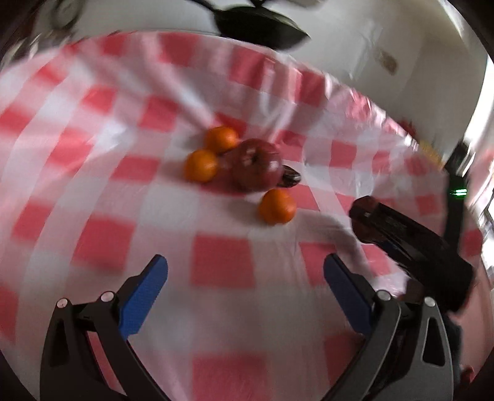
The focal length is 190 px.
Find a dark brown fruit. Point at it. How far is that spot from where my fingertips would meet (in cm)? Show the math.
Where the fingertips would meet: at (245, 252), depth ≈ 13.1 cm
Dark brown fruit: at (288, 179), depth ≈ 25.3 cm
Forward = object depth − fingertip depth = 25.3 − 13.1 = 12.2 cm
Right of the fingertips ≈ 5.8 cm
Down from the fingertips ≈ -6.7 cm
Straight-line distance = √(forward² + right² + down²) = √(12.2² + 5.8² + (-6.7)²) = 15.1 cm
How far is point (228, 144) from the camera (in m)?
0.264
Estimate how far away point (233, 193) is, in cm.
23.2
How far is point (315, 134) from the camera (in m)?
0.304
